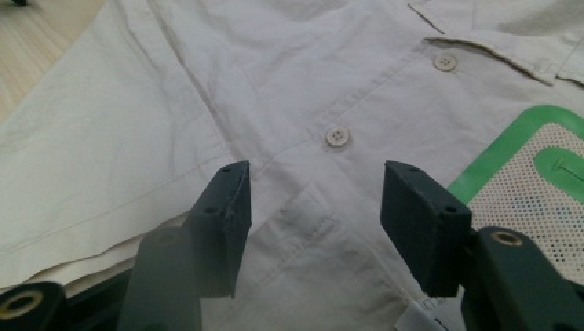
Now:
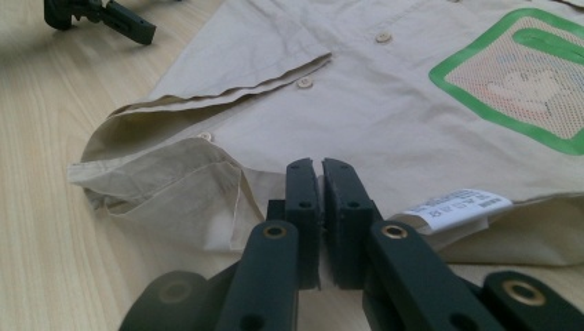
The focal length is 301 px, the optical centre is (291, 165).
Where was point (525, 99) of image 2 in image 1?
hidden
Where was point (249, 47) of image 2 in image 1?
[115, 138]
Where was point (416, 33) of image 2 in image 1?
[389, 134]
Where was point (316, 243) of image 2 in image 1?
on the gripper
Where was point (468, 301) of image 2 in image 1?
on the gripper
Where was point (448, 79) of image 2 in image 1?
hidden
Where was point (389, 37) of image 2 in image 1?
[346, 139]
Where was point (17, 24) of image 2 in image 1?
out of view
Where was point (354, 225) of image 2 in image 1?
on the gripper
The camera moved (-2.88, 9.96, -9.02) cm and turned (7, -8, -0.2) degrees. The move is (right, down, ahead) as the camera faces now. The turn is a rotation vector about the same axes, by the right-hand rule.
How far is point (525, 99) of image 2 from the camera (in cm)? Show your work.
Match in image 1: hidden, so can't triangulate
Depth by eye ~ 17.2 cm
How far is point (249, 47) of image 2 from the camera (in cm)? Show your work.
Match in image 1: (115, 138)
Lens distortion: small
Corrected for the turn = (115, 138) rotated by (-7, 8, 0.2) degrees = (168, 175)
Disparity in y = 175 - 47 = 128 px
Pixels from centre = 175 - 165 = 10 px
Depth = (focal length * move down - pixels from centre * move ahead) / disparity = (301 * 9.96 - 10 * (-9.02)) / 128 = (2997.96 - (-90.2)) / 128 = 3088.16 / 128 = 24.1 cm
